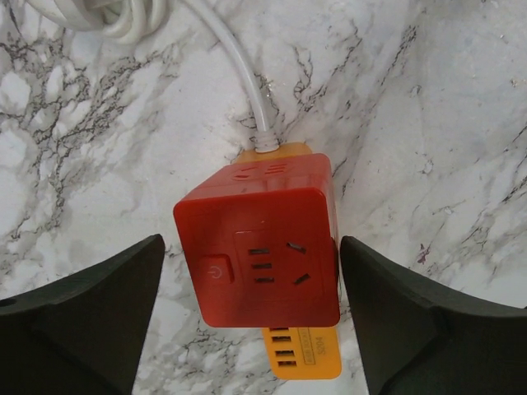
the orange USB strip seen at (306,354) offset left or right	right: 3.4 cm
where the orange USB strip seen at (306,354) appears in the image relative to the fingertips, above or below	below
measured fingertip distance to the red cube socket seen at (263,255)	2.8 cm
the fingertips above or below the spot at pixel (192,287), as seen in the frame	above
